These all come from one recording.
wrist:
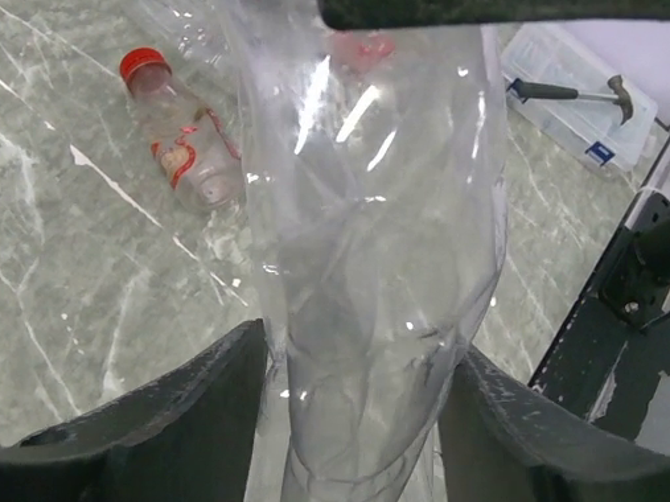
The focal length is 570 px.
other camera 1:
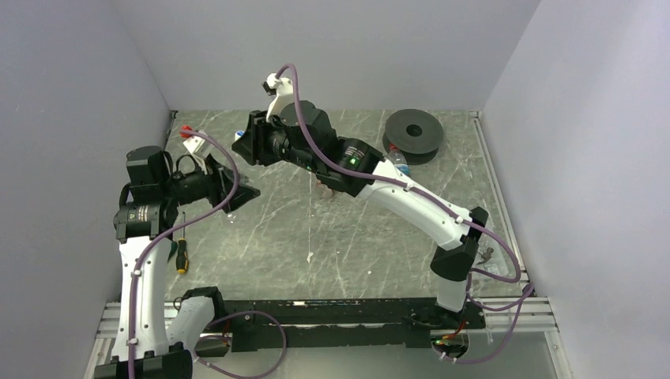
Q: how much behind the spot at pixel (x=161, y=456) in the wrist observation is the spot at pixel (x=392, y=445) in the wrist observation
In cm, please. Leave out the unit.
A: 5.8
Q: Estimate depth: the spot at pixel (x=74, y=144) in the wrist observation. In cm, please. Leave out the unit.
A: 48.6
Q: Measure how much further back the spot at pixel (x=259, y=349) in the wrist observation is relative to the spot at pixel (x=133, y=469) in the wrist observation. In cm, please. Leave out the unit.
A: 7.0
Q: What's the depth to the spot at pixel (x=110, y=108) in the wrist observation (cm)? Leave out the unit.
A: 51.0
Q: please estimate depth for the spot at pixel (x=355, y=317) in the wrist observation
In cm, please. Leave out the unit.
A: 11.9
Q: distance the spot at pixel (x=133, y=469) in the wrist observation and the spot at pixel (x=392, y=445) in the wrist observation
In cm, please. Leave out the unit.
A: 7.9
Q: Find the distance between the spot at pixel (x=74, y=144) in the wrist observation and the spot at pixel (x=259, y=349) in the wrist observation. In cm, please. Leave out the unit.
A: 41.5
